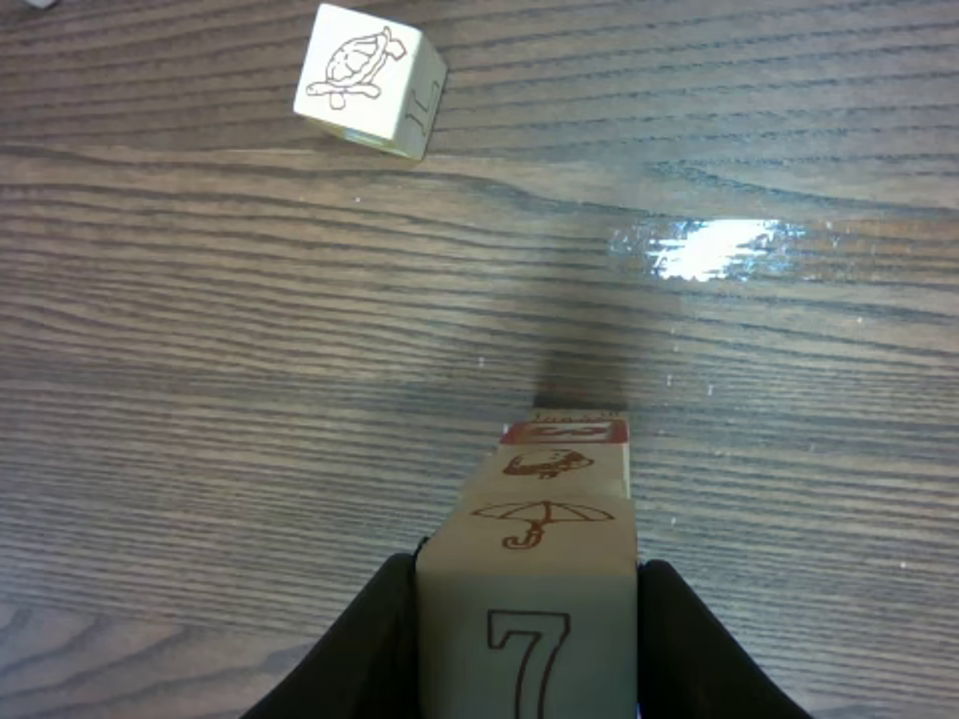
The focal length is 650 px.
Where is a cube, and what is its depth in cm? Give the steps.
Position in the image: (370, 82)
Edges: (303, 62), (438, 99)
Apparent size = √((438 − 303)² + (99 − 62)²) = 140 px
Actual size ≈ 3.8 cm
Depth = focal length × actual size / apparent size = 650 × 3.8 / 140 = 17.6 cm
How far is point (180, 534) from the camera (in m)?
0.223
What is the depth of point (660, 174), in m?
0.198
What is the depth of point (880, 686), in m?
0.203
